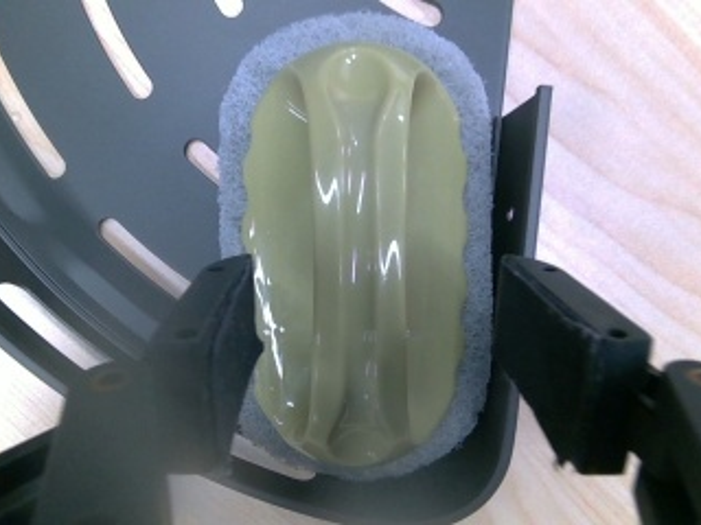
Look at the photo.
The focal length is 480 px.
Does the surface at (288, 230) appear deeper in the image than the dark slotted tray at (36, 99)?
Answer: No.
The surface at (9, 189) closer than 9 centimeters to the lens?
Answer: No.
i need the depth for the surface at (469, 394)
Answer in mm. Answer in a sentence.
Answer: The z-distance from the camera to the surface at (469, 394) is 142 millimeters.
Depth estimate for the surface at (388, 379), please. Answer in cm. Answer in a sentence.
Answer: The depth of the surface at (388, 379) is 10.9 centimeters.
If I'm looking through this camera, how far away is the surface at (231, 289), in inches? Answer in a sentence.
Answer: The surface at (231, 289) appears at a camera distance of 3.5 inches.
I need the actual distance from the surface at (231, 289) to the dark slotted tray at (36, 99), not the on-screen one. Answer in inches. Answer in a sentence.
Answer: The straight-line distance between the surface at (231, 289) and the dark slotted tray at (36, 99) is 4.9 inches.
